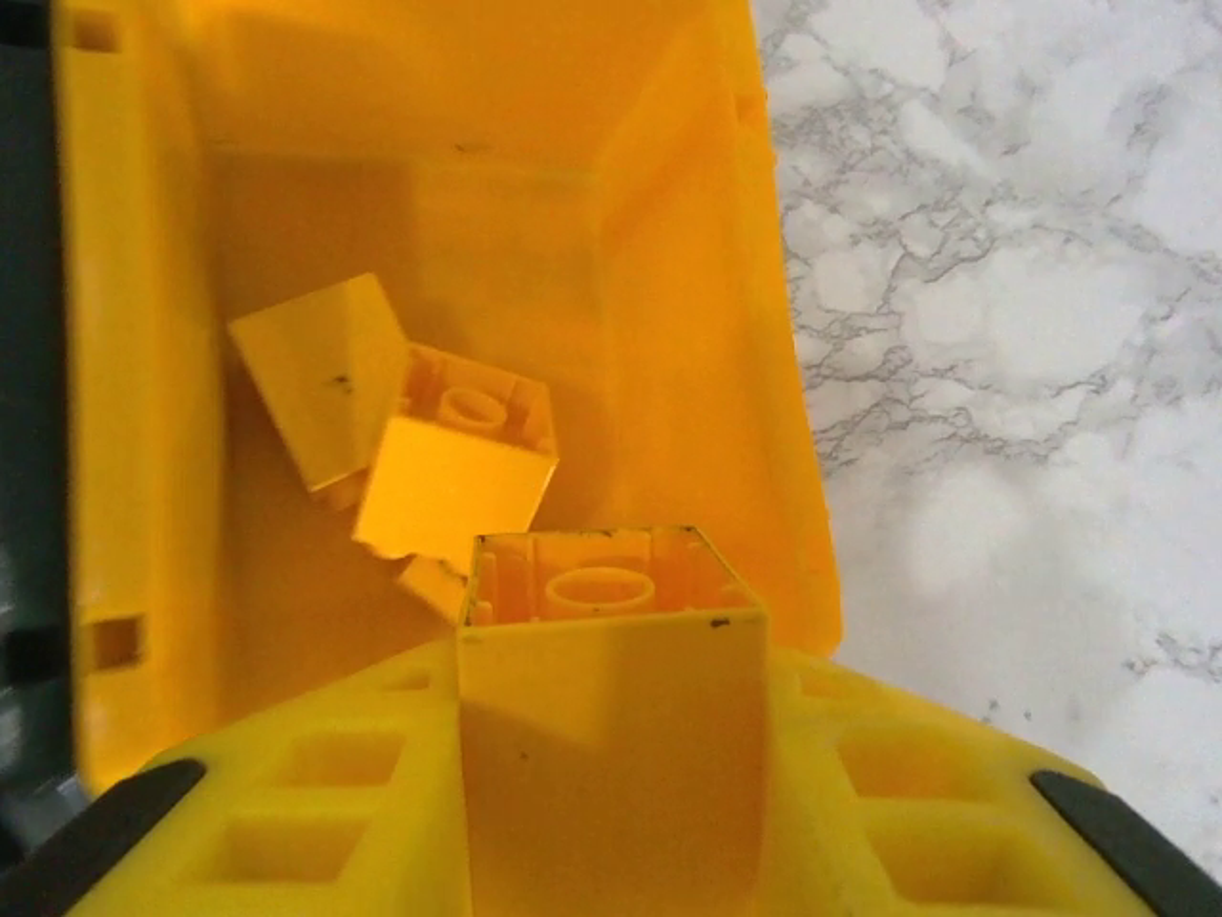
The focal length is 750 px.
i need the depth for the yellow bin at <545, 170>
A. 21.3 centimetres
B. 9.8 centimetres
A
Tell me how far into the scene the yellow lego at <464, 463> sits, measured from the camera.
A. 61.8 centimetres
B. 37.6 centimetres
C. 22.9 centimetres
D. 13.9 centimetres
D
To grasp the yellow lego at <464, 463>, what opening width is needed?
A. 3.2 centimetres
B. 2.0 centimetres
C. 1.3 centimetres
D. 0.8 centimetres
A
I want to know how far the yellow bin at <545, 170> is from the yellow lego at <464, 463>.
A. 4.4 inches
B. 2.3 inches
A
